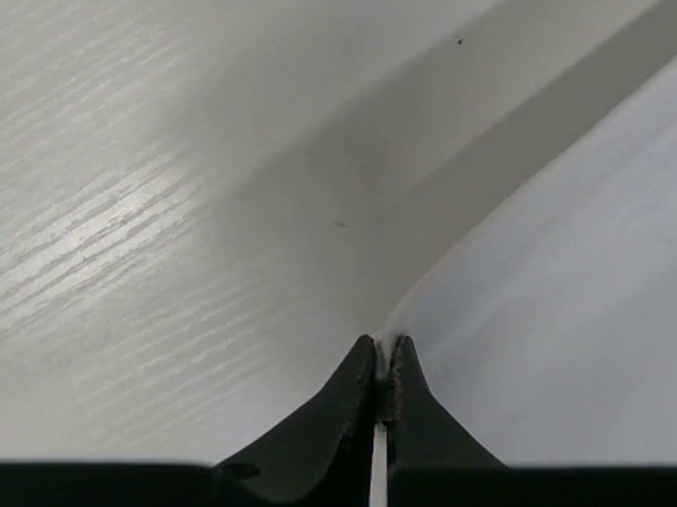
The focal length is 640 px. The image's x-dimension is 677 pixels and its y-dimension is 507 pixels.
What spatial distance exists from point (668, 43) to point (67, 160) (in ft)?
0.594

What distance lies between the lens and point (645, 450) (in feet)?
0.736

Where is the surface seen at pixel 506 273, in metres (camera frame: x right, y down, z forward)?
(0.054, 0.006, 0.201)

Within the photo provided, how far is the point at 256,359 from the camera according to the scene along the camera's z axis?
204 mm

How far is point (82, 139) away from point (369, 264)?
0.288ft

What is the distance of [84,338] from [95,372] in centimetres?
1.1

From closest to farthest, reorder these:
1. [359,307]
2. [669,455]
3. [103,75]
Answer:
[103,75] < [359,307] < [669,455]

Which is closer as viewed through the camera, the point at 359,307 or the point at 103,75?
the point at 103,75

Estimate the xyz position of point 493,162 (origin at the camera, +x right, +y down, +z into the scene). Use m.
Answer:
(0.048, -0.028, 0.196)

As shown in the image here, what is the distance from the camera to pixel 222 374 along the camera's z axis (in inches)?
8.03

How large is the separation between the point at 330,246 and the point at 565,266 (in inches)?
2.99

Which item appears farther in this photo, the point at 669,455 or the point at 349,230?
the point at 669,455

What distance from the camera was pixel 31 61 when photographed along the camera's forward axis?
17.7 centimetres

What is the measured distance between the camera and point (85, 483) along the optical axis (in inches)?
1.37

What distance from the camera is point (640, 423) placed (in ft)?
0.725

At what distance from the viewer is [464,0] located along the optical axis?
18.3 cm

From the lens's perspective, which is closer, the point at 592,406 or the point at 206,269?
the point at 206,269

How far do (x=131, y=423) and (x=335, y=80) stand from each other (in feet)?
0.399

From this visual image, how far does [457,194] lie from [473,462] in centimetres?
12.8

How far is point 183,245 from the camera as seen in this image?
193 millimetres

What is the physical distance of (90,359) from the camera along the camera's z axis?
0.652 feet

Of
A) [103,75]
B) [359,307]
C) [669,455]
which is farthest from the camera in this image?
[669,455]

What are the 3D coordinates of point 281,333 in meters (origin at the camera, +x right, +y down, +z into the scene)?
(-0.017, 0.025, 0.203)
